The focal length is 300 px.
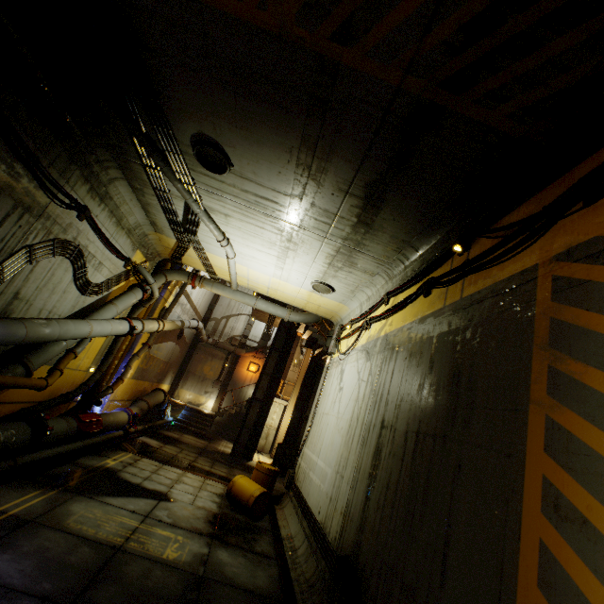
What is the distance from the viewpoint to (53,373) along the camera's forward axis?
7.58 metres

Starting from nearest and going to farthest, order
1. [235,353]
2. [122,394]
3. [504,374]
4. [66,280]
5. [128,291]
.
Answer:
[504,374] < [66,280] < [128,291] < [122,394] < [235,353]

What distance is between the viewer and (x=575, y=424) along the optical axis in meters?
2.43

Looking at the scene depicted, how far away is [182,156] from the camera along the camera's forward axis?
253 inches

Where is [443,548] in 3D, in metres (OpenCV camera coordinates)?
(1.51, 2.65, 3.24)

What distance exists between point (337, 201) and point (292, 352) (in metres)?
19.3

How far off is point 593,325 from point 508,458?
1432 mm

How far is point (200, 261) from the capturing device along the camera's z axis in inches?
475

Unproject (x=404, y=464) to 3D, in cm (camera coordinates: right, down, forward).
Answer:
(153, 243, 450)

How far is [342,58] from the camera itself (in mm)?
3834

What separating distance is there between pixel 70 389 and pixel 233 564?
26.1 feet

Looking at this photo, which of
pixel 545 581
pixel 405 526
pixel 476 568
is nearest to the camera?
pixel 545 581

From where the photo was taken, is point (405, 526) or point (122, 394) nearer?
point (405, 526)

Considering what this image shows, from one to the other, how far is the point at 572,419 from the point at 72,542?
23.0 feet

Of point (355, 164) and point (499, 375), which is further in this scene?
point (355, 164)

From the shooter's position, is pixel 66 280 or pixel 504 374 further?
pixel 66 280

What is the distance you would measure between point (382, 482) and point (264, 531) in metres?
4.86

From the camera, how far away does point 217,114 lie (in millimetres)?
5266

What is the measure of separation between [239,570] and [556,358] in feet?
21.3

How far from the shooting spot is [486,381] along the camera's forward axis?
3.53 meters

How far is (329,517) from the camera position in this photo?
21.1 ft

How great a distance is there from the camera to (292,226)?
7633mm

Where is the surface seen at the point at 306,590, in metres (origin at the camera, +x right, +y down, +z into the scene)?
(0.08, 5.48, 5.74)
